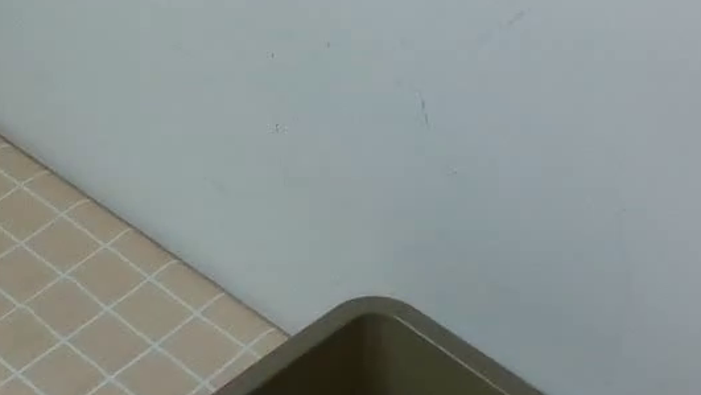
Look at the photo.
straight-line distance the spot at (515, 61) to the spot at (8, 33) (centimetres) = 45.0
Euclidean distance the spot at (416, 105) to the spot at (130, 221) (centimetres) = 33.7
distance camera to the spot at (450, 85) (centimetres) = 59.5
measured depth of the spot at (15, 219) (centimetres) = 87.5
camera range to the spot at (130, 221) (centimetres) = 88.5
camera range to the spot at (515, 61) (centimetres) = 56.1
